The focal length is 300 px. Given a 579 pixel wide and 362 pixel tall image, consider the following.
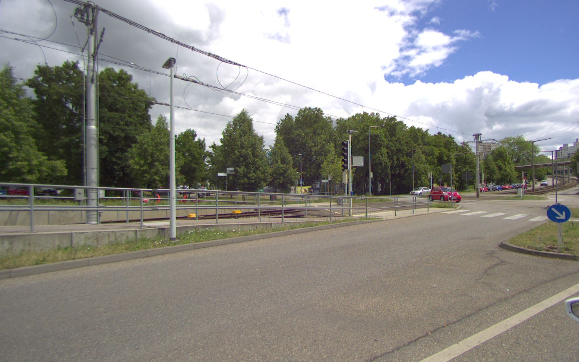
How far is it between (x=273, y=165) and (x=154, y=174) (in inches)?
666

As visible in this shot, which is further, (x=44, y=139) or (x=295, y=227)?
(x=44, y=139)

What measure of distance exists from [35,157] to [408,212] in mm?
23176

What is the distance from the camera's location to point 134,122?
2922 cm

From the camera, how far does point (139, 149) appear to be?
24.2 meters

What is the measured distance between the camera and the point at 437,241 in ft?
25.5

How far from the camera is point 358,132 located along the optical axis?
54220mm

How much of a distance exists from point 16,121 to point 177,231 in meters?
18.7

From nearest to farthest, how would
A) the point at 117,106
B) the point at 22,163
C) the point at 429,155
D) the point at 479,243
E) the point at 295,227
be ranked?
the point at 479,243, the point at 295,227, the point at 22,163, the point at 117,106, the point at 429,155

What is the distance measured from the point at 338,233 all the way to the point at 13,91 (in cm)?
2334

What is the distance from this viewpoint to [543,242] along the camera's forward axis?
697cm

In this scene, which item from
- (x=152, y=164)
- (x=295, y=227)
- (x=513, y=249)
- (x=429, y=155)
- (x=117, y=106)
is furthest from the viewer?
(x=429, y=155)

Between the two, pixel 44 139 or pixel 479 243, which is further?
pixel 44 139

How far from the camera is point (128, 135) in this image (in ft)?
91.8

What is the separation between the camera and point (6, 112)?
719 inches

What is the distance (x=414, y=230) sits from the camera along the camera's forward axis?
9424 millimetres

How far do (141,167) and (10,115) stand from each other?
8438mm

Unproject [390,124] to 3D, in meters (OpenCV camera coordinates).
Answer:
(20.42, -11.59, 61.44)

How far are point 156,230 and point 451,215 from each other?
1319 centimetres

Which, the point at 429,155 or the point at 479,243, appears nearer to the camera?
the point at 479,243

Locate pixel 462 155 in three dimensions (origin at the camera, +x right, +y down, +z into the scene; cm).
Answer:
(3909, -609, 6808)

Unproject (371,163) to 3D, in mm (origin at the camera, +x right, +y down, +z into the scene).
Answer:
(14225, -3470, 53099)

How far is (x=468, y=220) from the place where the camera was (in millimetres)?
12479
